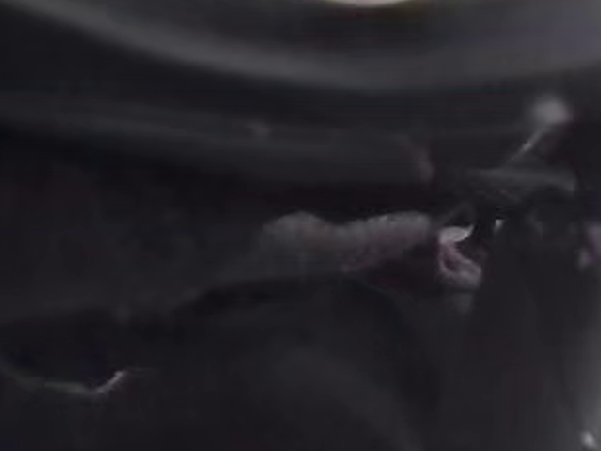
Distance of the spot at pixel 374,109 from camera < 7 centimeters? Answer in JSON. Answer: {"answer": true}
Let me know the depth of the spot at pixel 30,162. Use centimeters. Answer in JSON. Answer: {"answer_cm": 7.5}
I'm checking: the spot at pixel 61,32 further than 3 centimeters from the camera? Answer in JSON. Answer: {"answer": true}
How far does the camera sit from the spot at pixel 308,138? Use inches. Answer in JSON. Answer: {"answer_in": 2.3}
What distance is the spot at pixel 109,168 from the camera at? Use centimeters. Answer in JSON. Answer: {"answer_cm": 7.2}
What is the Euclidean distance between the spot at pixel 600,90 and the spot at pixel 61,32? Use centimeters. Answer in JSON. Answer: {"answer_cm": 4.3}
